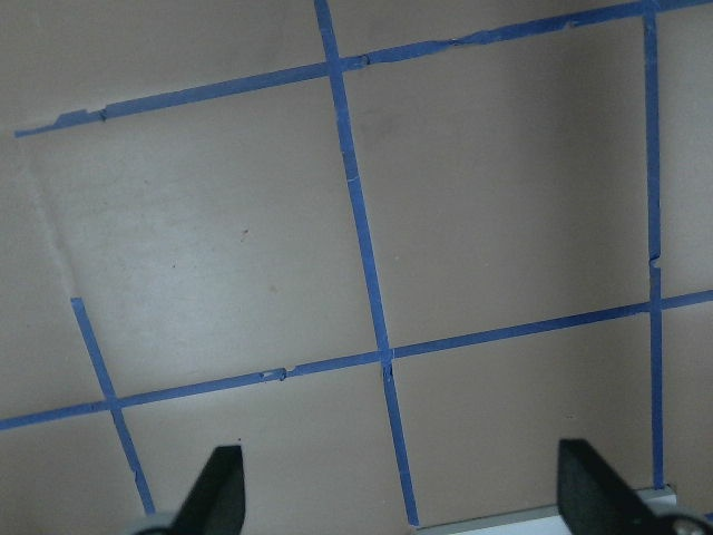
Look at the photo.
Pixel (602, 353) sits 46 centimetres from the camera.
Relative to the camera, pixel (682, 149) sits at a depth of 41 centimetres.
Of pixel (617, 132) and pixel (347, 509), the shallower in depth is pixel (617, 132).
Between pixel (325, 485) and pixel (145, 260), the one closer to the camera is pixel (145, 260).
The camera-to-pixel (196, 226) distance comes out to 42 centimetres.
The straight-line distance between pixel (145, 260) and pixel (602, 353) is 40 centimetres.
